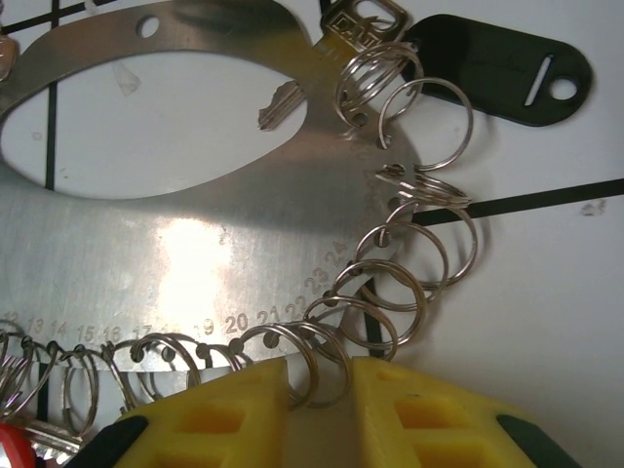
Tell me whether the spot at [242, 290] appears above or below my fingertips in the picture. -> above
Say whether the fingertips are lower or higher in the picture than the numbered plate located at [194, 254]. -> lower
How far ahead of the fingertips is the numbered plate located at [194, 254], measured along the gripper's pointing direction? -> 3.0cm
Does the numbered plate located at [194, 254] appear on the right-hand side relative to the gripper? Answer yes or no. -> no
